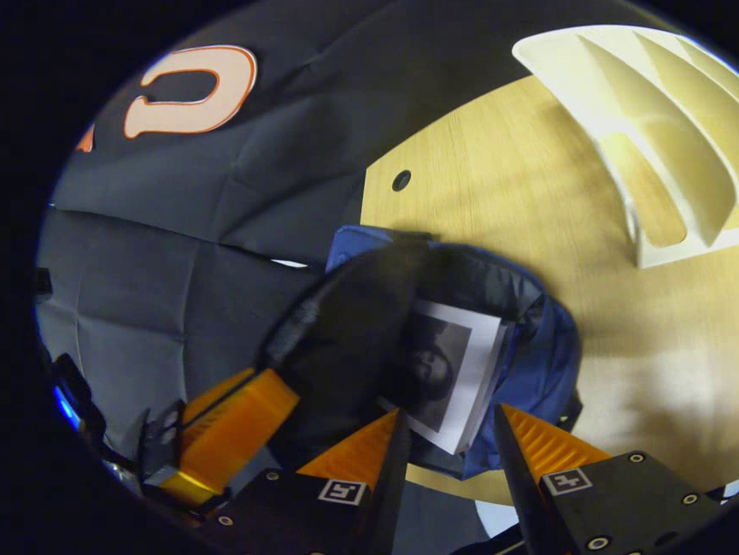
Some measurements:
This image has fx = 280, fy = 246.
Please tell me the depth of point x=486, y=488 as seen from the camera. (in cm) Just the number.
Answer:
22.2
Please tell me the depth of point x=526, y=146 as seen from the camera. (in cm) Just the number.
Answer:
30.1
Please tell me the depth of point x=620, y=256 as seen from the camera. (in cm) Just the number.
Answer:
18.1
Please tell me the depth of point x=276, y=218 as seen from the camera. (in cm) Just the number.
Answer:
69.8
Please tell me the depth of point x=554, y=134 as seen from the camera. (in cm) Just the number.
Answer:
26.4
